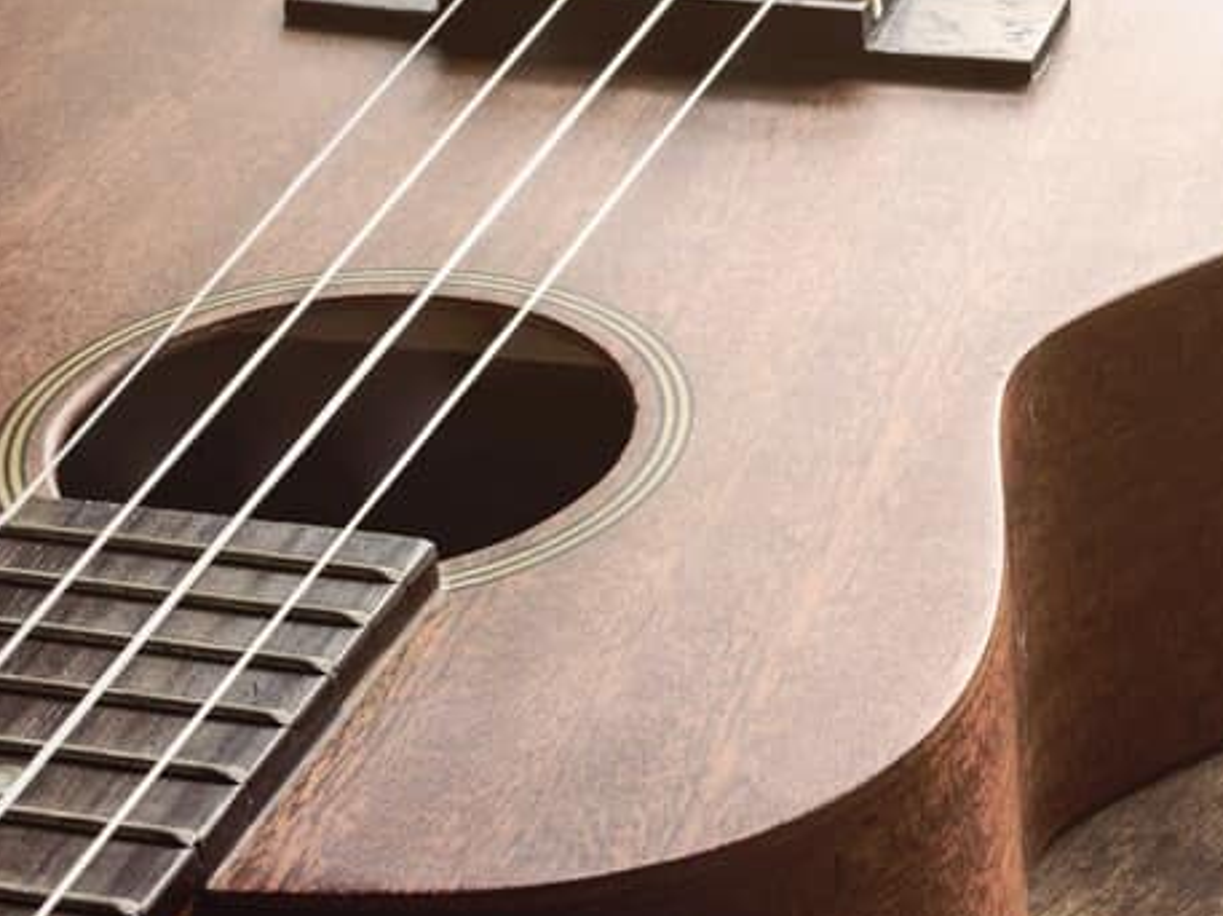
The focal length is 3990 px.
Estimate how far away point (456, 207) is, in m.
0.458
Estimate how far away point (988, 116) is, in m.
0.479
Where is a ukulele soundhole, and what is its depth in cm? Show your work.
Location: (440, 494)
Opposite edges: (54, 424), (638, 419)
Apparent size = √((638 - 54)² + (424 - 419)²) = 584 px
Actual size ≈ 6.7 cm
Distance = focal length · actual size / apparent size = 3990 · 6.7 / 584 = 45.8 cm
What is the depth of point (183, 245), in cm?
45.2
